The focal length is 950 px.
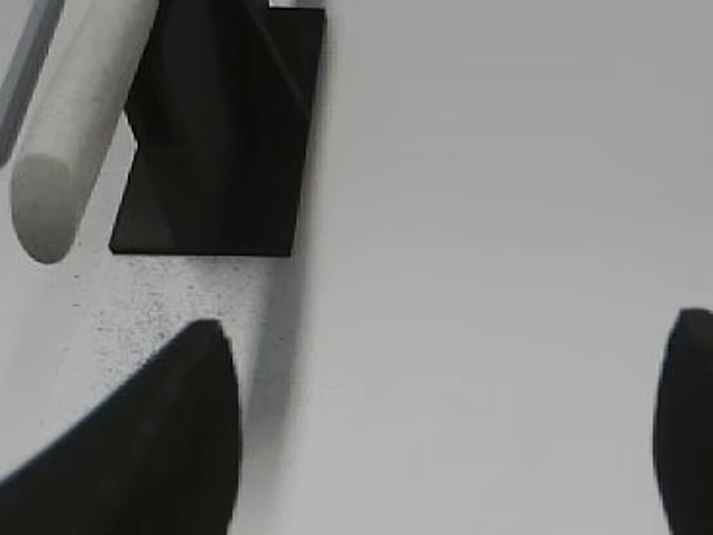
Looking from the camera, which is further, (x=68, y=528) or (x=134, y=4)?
(x=134, y=4)

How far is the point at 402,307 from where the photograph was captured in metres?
0.40

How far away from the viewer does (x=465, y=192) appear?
427 mm

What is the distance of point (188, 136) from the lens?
1.181 feet

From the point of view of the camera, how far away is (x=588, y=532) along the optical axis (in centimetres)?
34.2

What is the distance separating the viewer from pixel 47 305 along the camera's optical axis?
0.41 meters

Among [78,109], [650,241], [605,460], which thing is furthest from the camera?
[650,241]

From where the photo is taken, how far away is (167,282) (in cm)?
41.3

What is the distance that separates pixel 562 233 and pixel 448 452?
11.2 centimetres

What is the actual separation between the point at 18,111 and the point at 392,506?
0.26 metres

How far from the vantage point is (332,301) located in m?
0.40

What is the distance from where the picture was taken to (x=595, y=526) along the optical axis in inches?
13.49

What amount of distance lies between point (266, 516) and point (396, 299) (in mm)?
99

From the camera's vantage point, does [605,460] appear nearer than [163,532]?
No

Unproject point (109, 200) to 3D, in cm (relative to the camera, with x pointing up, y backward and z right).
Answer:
(3.0, -44.0, -10.9)

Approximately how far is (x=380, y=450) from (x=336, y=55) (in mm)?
212

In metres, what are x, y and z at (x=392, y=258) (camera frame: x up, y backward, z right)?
(0.004, -0.411, 0.015)

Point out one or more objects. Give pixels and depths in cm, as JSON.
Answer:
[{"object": "stand", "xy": [227, 74], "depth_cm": 40.9}, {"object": "handle", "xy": [82, 113], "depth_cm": 27.6}]
